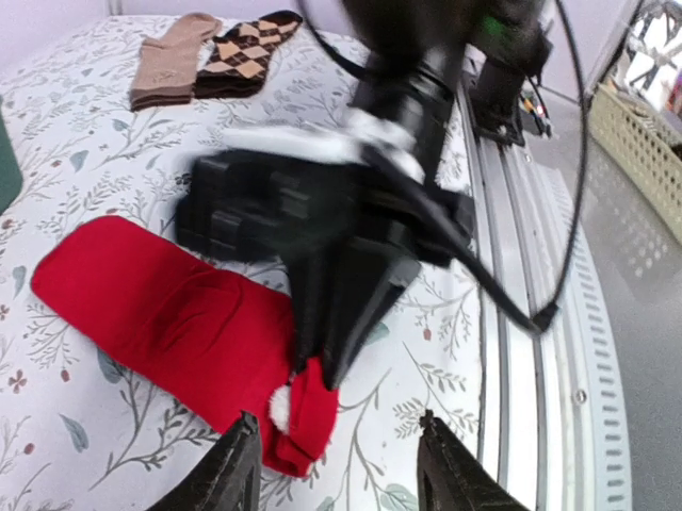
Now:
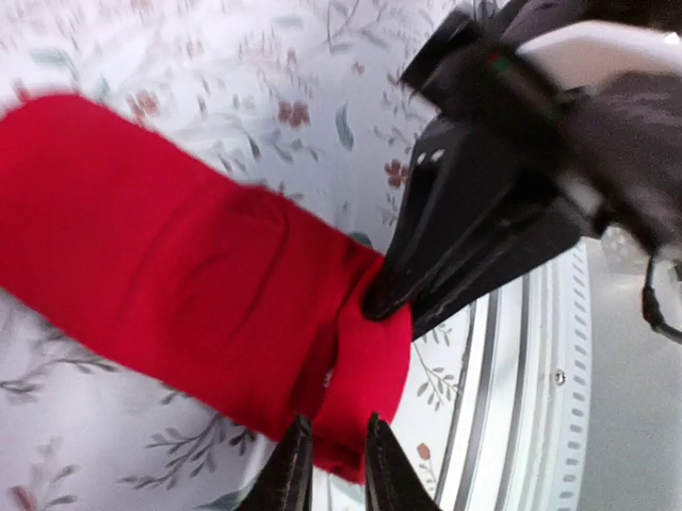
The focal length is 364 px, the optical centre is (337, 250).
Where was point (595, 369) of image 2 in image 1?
[625, 381]
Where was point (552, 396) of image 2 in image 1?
[576, 414]
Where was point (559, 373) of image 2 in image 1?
[580, 393]
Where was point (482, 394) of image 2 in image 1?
[503, 424]
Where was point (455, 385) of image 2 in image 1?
[476, 421]
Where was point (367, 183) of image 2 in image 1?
hidden
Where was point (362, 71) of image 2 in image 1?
hidden
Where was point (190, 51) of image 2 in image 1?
hidden
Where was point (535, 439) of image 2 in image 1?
[566, 453]
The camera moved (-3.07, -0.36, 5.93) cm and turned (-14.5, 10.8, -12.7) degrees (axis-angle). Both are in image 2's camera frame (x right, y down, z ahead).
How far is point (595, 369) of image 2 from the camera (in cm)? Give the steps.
Same point in image 1: (625, 381)
Lens distortion: too large to triangulate
Depth by eye ~ 21.0 cm
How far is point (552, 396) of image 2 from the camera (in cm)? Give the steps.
Same point in image 1: (576, 414)
Lens distortion: too large to triangulate
Depth by eye ~ 17.9 cm
